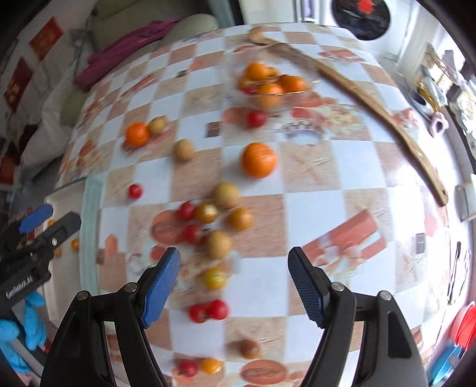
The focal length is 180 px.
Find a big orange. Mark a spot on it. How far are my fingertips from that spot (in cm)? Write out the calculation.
Where the fingertips would meet: at (235, 253), depth ≈ 12.9 cm
Big orange: at (258, 159), depth ≈ 16.9 cm
Ahead = object depth − fingertip depth = 16.9 − 12.9 = 4.0 cm
Right of the fingertips ≈ 2.2 cm
Down from the fingertips ≈ -7.8 cm
Straight-line distance = √(ahead² + right² + down²) = √(4.0² + 2.2² + (-7.8)²) = 9.0 cm
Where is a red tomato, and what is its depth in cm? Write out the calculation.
Position in the image: (186, 210)
Opposite edges: (181, 219), (191, 202)
Size in the image = √((191 − 181)² + (219 − 202)²) = 20 px
True size ≈ 2.1 cm
Depth = focal length × true size / size in the image = 180 × 2.1 / 20 = 18.9 cm
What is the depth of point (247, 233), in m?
0.183
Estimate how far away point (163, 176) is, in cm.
22.1
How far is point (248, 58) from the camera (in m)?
0.206
